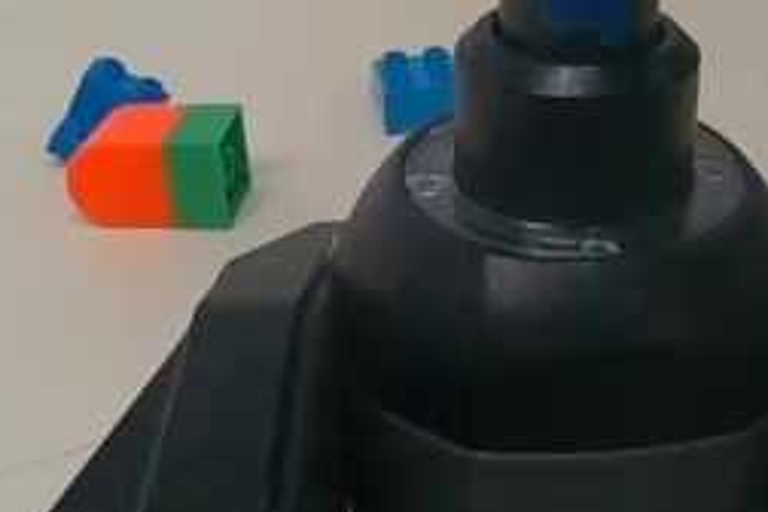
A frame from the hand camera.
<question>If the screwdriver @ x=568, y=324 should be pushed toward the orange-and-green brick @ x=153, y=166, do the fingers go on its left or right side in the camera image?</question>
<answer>right</answer>
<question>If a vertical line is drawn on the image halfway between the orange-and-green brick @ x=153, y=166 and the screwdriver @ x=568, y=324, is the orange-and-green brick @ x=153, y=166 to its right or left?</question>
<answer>left</answer>
